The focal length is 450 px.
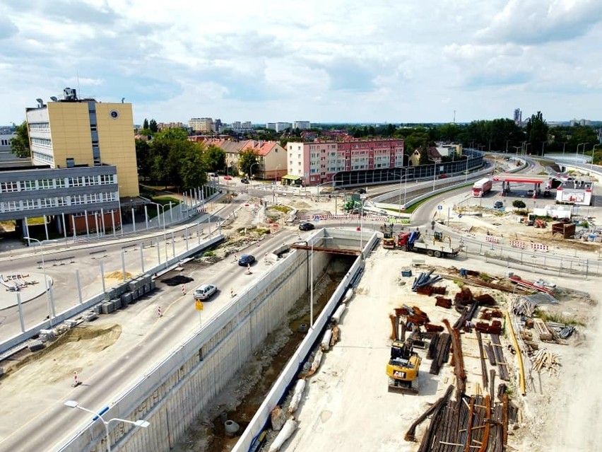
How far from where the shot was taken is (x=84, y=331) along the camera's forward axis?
33.1 meters

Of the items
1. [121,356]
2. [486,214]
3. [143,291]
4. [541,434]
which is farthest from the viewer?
[486,214]

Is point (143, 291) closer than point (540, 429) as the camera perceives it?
No

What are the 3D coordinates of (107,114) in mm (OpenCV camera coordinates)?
(-29752, -17017, 69438)

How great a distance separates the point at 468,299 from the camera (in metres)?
40.6

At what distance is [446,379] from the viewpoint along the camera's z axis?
28.9 metres

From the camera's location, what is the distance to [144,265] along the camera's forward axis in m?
48.2

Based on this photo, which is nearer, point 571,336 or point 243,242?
point 571,336

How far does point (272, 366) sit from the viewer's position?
3788cm

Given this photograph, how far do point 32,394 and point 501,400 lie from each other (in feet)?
89.2

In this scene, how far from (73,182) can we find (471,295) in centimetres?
5096

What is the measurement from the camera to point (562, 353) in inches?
1277

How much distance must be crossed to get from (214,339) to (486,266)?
32.5 meters

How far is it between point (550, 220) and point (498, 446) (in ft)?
197

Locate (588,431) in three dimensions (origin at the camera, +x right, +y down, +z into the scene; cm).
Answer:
(1565, 1114, 2461)

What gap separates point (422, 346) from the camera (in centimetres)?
3300

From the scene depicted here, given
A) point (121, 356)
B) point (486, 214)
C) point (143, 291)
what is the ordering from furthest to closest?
point (486, 214)
point (143, 291)
point (121, 356)

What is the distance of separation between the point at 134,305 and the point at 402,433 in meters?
24.2

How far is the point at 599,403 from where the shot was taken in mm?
26922

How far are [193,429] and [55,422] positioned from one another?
901 cm

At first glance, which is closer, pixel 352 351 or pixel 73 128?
pixel 352 351

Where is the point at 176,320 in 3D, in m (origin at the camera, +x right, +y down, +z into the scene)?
(-9.62, 7.30, 34.91)

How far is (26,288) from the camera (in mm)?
40656
